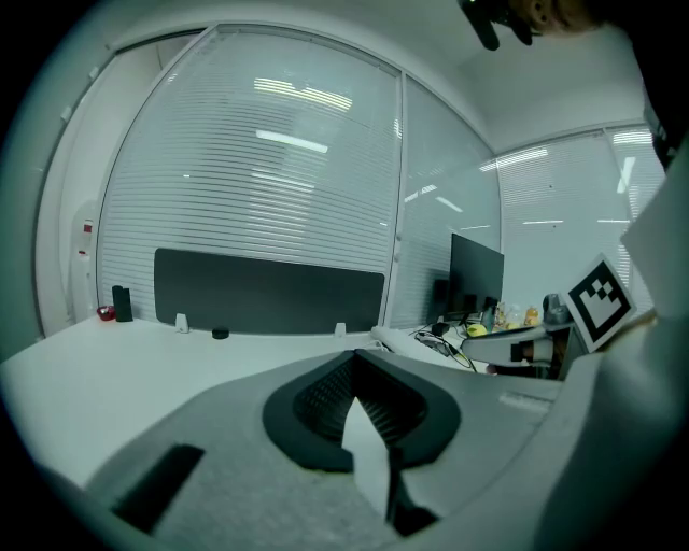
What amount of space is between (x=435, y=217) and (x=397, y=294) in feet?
1.47

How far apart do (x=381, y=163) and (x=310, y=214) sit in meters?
0.39

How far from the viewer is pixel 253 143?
41.7 centimetres

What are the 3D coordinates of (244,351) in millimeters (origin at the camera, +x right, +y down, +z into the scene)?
(-273, 216, 367)

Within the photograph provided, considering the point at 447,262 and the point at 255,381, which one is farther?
the point at 447,262

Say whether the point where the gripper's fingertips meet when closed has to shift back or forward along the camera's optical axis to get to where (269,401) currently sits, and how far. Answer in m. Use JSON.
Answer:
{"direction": "back", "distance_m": 0.062}

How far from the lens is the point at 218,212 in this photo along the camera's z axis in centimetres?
40.4

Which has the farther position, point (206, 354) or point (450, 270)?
point (450, 270)

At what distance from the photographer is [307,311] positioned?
51.0 centimetres

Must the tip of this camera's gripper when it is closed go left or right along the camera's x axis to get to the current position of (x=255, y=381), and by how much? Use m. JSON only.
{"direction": "left", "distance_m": 0.051}

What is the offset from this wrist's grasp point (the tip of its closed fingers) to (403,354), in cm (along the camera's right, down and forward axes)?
(15.1, 18.3, 30.4)

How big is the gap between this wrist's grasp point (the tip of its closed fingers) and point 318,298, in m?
0.42

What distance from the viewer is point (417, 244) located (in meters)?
0.71

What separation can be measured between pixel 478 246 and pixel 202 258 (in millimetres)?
1108

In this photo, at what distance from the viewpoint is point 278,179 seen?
0.47 metres

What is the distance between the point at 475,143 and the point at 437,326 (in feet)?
4.93

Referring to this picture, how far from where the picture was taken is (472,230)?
2.972 ft

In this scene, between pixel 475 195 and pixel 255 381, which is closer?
pixel 255 381

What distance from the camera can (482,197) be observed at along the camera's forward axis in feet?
3.13

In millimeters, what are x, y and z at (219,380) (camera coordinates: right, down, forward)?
(-262, 225, 243)

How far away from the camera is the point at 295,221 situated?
0.50m

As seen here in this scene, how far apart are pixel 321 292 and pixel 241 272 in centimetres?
25.1

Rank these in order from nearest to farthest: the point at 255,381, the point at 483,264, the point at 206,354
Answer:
the point at 255,381 < the point at 206,354 < the point at 483,264

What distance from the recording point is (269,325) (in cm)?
46.9

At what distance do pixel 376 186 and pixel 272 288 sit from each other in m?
0.54

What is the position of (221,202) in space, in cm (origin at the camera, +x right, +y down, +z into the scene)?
(-38.7, -21.1, 40.5)

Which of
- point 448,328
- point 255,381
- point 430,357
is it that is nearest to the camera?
point 255,381
